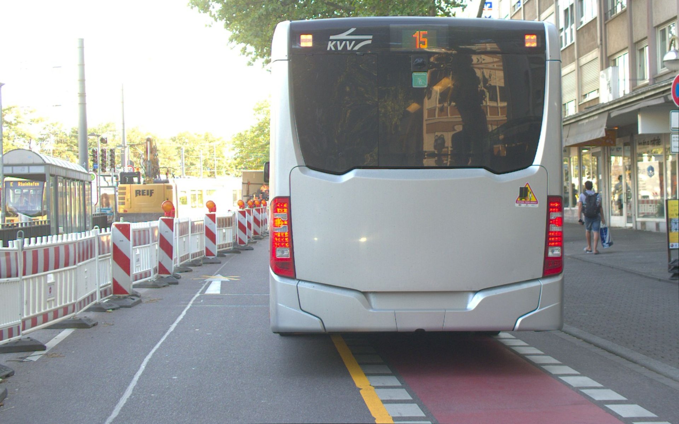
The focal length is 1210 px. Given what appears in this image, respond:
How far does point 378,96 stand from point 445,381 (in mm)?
2419

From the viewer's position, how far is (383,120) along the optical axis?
9.87m

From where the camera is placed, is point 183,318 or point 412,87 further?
point 183,318

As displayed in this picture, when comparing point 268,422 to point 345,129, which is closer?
point 268,422

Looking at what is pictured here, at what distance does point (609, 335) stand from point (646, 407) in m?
4.46

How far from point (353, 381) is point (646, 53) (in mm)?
29552

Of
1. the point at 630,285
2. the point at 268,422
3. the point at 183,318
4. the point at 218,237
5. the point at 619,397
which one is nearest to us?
the point at 268,422

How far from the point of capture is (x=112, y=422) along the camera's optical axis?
8279 mm

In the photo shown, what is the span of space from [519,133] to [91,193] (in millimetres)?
37220

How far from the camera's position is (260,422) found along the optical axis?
8.34m

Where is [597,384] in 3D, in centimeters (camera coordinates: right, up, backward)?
(215, -145, -1001)

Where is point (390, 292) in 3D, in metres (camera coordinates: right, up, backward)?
(0.44, -0.68, -9.83)

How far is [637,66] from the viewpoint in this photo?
39.2m

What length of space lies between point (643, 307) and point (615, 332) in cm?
289

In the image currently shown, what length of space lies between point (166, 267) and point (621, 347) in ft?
35.4

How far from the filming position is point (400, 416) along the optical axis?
28.2 ft

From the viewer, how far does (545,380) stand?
396 inches

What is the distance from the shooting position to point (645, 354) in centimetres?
1177

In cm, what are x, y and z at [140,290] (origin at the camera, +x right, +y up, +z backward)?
(-276, -115, -1701)

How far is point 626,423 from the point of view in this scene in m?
8.32

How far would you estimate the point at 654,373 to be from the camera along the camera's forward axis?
35.2 ft

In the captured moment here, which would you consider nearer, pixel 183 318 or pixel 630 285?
pixel 183 318

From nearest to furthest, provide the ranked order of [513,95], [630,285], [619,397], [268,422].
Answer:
1. [268,422]
2. [619,397]
3. [513,95]
4. [630,285]
